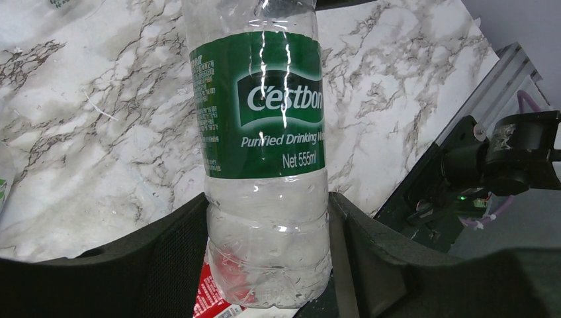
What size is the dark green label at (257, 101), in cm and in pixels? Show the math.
Real span ≈ 5.4 cm
Opposite edges: (254, 32), (262, 177)
Span in the image = √((262 - 254)² + (177 - 32)²) = 145 px
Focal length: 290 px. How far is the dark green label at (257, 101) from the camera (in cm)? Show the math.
Depth = focal length × real span / span in the image = 290 × 5.4 / 145 = 10.8 cm
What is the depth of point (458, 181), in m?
0.41
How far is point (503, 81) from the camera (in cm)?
52.2
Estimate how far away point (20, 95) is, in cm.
26.2
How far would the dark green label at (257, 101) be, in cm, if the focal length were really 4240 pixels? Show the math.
Depth = focal length × real span / span in the image = 4240 × 5.4 / 145 = 157.9 cm
